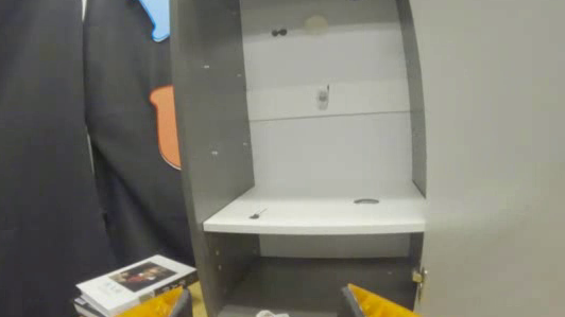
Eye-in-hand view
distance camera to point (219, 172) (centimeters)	59.6
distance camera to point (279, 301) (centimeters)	57.8
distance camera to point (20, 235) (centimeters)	78.0
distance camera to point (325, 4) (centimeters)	67.2
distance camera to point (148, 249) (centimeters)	106.9
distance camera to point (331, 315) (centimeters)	52.4
